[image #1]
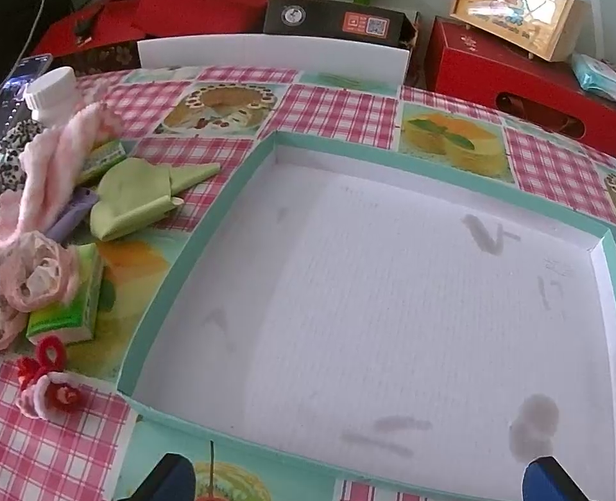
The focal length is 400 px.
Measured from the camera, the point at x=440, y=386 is 19.8 cm away.
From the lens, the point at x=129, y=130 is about 38.7 cm away.
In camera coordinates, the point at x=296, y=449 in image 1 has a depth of 17.6 cm.
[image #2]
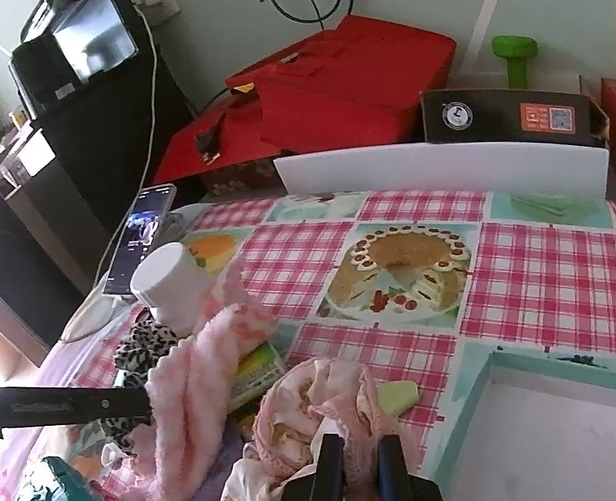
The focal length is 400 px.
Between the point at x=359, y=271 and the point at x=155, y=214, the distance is 30.5 cm.
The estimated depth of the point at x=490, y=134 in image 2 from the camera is 36.9 cm.
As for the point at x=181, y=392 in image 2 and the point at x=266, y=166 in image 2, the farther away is the point at x=266, y=166 in image 2.
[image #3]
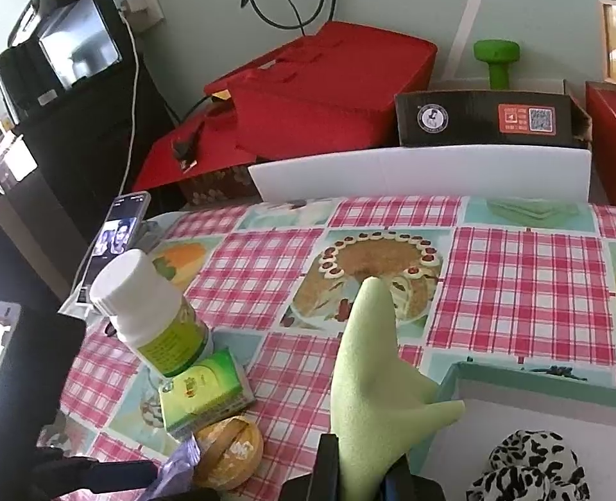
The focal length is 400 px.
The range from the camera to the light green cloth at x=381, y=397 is 10.2 cm.
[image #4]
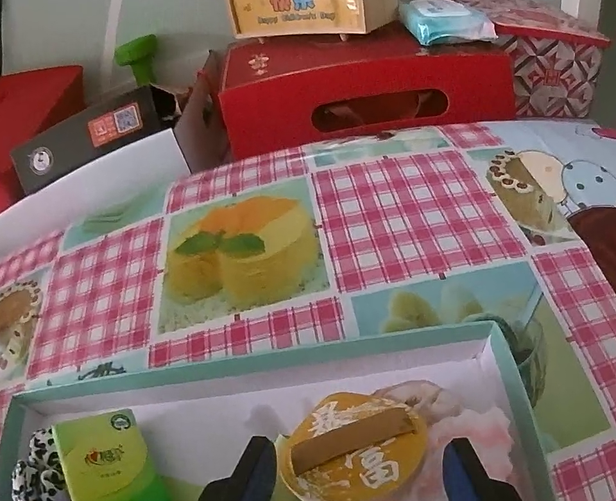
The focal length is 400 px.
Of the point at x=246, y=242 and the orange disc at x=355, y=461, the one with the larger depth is the point at x=246, y=242.
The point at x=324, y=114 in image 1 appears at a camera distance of 39.2 cm.
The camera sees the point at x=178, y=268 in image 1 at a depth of 22.1 cm.
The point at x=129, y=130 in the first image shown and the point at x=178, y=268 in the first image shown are 25.1 cm apart.
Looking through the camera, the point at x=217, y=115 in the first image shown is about 39.3 cm away.
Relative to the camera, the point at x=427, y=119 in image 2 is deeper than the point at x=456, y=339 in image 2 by 14.9 cm.
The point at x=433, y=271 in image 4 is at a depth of 22.5 cm.
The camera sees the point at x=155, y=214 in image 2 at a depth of 50.0 cm.
